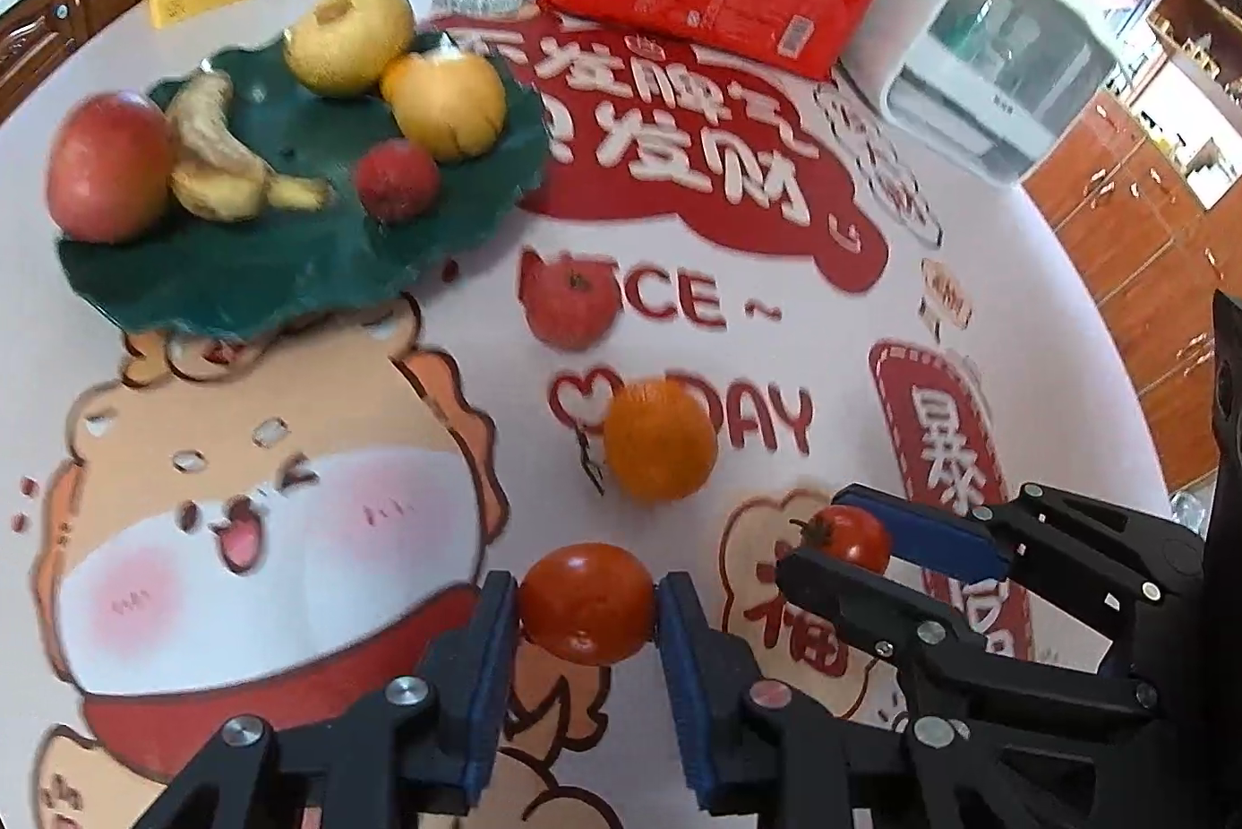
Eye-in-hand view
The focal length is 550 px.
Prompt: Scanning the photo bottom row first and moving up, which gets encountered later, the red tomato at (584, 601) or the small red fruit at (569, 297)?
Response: the small red fruit

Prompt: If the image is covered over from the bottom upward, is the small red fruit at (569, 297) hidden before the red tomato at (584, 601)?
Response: no

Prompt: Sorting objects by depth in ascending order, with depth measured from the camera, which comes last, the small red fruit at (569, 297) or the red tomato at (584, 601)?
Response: the small red fruit

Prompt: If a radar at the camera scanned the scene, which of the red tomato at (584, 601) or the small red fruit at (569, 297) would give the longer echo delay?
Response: the small red fruit

